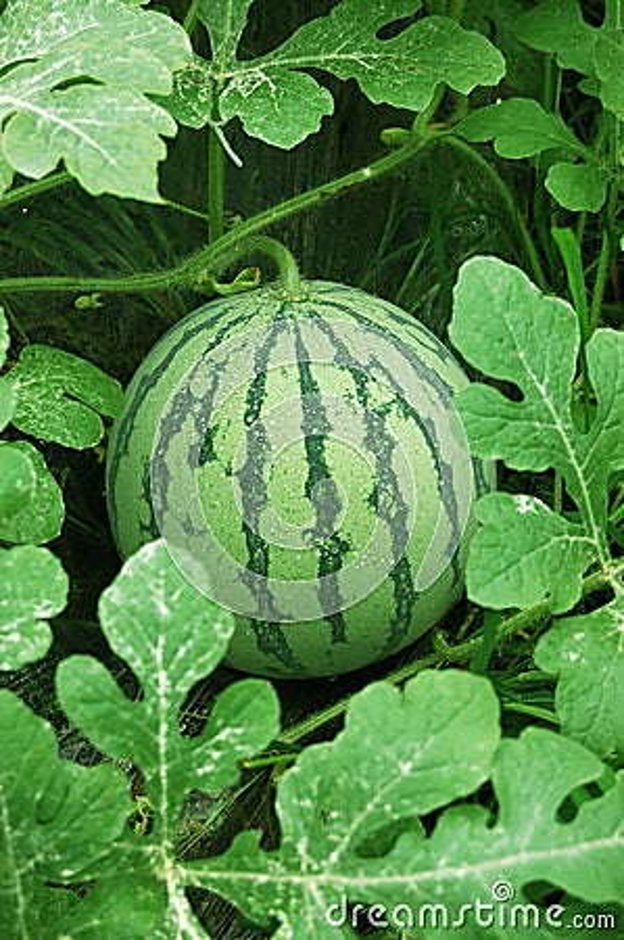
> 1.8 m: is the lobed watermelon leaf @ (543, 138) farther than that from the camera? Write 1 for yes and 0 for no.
0
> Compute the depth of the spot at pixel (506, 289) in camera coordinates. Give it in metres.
1.09
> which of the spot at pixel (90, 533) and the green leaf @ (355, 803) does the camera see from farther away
spot at pixel (90, 533)
